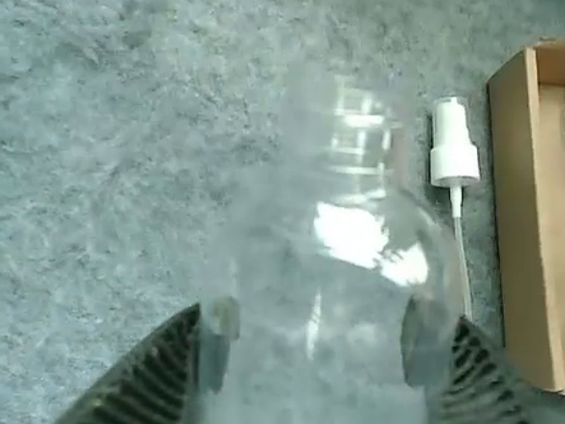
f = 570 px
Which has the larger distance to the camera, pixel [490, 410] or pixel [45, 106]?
pixel [45, 106]
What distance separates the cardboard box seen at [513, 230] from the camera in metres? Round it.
0.27 m
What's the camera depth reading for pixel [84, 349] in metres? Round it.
0.25 m
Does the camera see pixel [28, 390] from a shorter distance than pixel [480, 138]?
yep
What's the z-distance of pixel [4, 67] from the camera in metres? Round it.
0.27 m
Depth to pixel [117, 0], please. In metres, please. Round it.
0.28 m
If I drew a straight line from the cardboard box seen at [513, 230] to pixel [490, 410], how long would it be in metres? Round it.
0.19 m
